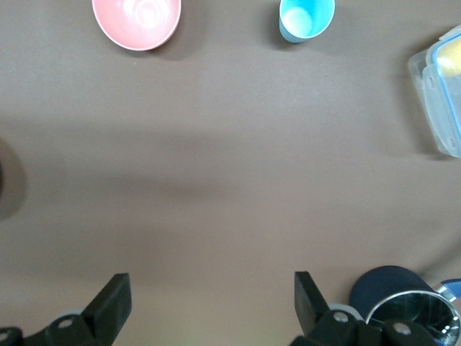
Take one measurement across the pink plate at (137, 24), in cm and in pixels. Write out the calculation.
Real size ≈ 12.3 cm
Opposite edges: (99, 25), (177, 25)
Size in pixels = 177 - 99 = 78 px
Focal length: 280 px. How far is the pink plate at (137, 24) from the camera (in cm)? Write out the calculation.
Distance from the camera = focal length * real size / size in pixels = 280 * 12.3 / 78 = 44.2 cm
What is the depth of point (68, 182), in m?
0.55
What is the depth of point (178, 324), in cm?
61.9
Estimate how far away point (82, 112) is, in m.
0.51
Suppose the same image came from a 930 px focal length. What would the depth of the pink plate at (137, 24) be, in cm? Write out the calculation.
Distance from the camera = focal length * real size / size in pixels = 930 * 12.3 / 78 = 146.7 cm
